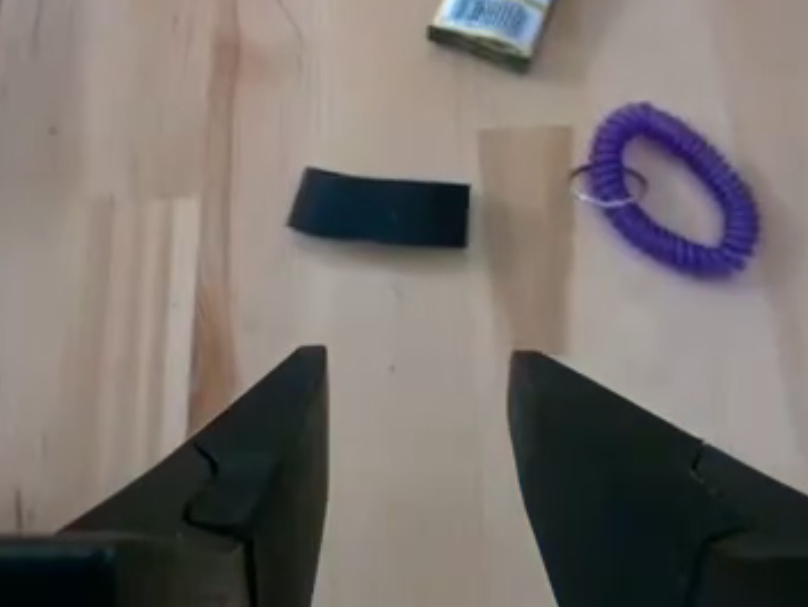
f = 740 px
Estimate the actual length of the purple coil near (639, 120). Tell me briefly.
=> Along its longest axis, the purple coil near (639, 120) measures 0.060 m.
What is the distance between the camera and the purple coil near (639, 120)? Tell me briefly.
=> The purple coil near (639, 120) lies at roughly 0.235 m from the camera.
